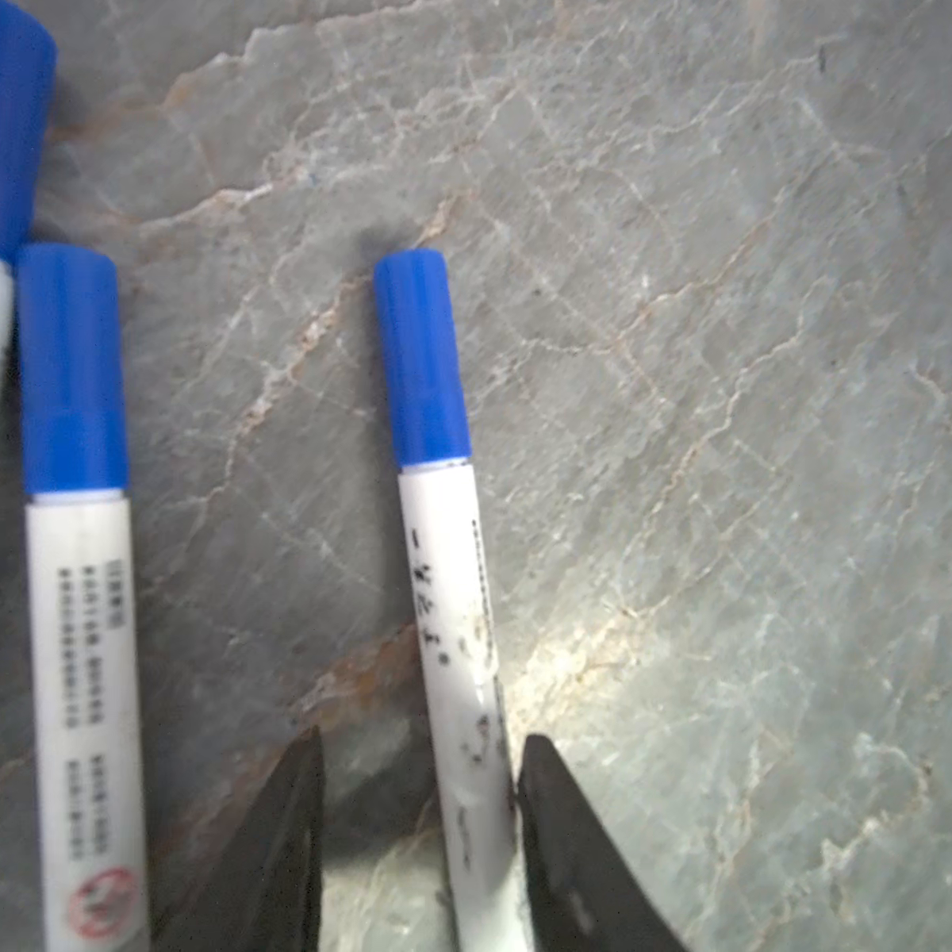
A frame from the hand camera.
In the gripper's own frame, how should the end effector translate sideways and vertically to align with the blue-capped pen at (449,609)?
Right: 0.008 m, then up: 0.025 m.
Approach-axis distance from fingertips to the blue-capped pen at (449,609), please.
0.012 m.
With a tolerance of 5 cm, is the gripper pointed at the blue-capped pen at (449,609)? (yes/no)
Yes.
